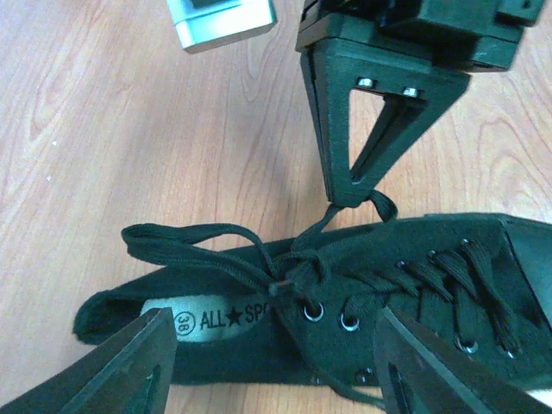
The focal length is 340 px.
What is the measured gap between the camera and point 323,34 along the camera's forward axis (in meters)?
0.131

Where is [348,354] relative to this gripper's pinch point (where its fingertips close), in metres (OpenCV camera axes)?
(0.031, 0.026, 0.045)

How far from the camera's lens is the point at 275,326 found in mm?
145

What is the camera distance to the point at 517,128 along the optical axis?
0.749 ft

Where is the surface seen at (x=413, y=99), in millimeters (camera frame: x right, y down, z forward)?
(65, -51, 156)

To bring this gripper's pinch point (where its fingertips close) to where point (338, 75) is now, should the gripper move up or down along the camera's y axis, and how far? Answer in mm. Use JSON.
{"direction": "up", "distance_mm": 88}

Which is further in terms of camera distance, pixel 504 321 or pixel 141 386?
pixel 504 321

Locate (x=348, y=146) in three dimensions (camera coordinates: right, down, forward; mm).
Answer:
(35, -29, 156)

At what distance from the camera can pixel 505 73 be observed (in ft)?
0.816

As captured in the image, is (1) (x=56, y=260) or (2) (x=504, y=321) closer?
(2) (x=504, y=321)

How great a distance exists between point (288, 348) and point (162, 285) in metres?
0.065

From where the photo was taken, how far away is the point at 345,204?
0.174m

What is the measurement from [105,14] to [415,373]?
436 mm

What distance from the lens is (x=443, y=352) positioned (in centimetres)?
6.8

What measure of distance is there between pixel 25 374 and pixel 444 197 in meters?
0.286

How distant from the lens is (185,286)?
0.536ft

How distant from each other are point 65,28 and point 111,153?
0.650 feet

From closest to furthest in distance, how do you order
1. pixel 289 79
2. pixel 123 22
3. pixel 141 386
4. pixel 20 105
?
pixel 141 386
pixel 289 79
pixel 20 105
pixel 123 22

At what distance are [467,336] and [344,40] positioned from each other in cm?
12.9

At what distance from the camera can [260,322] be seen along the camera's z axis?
146 mm

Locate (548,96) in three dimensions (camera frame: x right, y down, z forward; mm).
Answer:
(194, -79, 235)

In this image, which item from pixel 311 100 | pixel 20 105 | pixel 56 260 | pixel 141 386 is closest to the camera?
pixel 141 386

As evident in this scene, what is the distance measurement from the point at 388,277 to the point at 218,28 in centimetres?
12.6

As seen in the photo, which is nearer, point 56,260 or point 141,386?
point 141,386

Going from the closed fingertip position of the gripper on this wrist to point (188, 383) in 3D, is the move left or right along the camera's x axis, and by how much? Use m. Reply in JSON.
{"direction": "left", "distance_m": 0.038}

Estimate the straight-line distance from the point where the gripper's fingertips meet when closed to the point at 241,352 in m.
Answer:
0.057

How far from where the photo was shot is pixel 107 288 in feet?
0.734
